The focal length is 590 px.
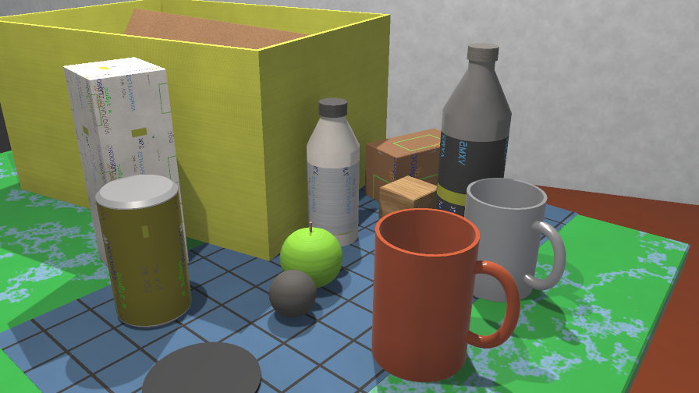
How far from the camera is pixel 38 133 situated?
726 mm

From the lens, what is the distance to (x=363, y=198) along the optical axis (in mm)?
771

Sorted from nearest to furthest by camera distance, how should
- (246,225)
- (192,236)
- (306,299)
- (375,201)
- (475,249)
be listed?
1. (475,249)
2. (306,299)
3. (246,225)
4. (192,236)
5. (375,201)

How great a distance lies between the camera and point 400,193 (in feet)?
2.169

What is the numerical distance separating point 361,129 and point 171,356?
0.396 meters

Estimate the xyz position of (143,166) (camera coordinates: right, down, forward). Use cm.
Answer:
(-19.3, -2.8, 54.9)

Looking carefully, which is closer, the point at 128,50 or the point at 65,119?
the point at 128,50

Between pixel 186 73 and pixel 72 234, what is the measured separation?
0.245 m

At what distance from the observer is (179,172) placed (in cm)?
63.7

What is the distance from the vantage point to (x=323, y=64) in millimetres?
643

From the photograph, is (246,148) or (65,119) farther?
(65,119)

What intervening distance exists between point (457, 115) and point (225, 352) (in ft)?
1.028

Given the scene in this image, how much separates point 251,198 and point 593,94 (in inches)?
98.31

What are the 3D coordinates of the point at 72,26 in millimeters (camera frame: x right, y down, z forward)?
(-379, -232, 804)

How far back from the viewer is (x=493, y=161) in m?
0.596

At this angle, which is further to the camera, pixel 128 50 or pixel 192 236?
pixel 192 236

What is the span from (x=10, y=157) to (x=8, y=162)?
25 mm

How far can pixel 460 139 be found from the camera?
1.934 ft

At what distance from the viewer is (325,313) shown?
0.539 meters

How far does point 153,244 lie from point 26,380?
139 mm

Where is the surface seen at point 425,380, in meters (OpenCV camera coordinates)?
(0.059, 0.143, 0.457)

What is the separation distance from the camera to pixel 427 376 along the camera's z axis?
0.455m

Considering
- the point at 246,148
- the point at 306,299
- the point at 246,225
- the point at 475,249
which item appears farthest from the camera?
the point at 246,225
